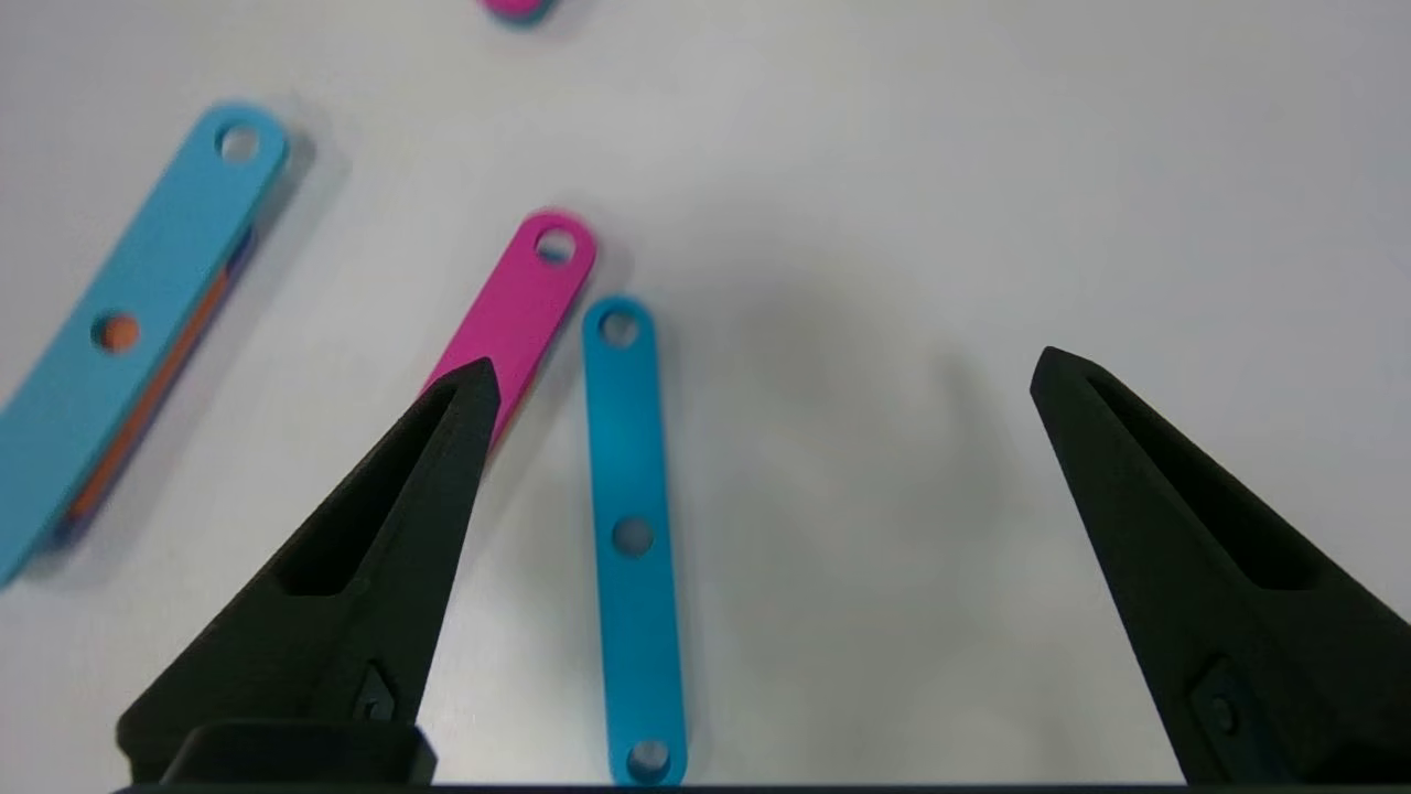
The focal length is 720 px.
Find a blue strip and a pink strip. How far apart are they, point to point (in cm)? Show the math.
Blue strip: pixel (628, 474), depth ~ 16.9 cm
Pink strip: pixel (528, 298), depth ~ 16.8 cm
Offset in the image plane ~ 4.8 cm
Depth offset = 16.9 - 16.8 = 0.1 cm
Distance = sqrt(offset in the image plane**2 + depth offset**2) = sqrt(4.8**2 + 0.1**2) = 4.8 cm
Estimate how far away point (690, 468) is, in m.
0.18
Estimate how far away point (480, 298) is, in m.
0.17
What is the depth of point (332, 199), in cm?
17.6
